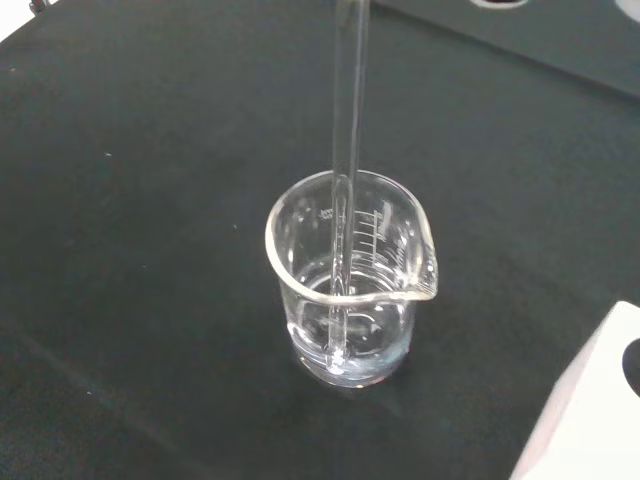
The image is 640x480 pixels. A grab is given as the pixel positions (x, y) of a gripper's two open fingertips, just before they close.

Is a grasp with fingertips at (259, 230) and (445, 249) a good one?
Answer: Yes

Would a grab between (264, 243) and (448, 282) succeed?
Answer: Yes

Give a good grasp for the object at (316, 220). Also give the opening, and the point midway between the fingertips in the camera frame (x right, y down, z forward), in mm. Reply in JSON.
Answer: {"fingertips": [[248, 265], [448, 268]], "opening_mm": 89, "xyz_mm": [11, 12, 273]}

